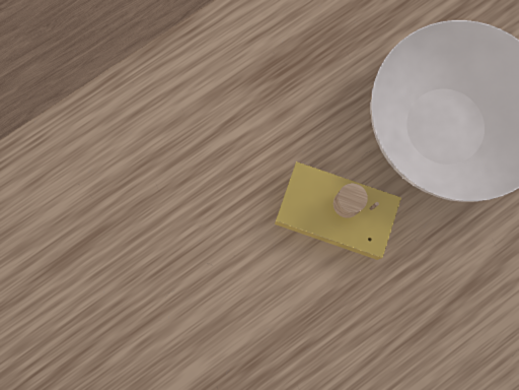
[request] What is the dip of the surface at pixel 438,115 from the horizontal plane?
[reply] 0 degrees.
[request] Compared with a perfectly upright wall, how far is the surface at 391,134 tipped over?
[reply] 51 degrees.
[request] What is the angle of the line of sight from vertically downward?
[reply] 10 degrees.
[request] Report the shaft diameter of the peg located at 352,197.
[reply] 3.3 cm.
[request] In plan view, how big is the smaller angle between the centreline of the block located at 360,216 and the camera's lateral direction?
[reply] 19 degrees.
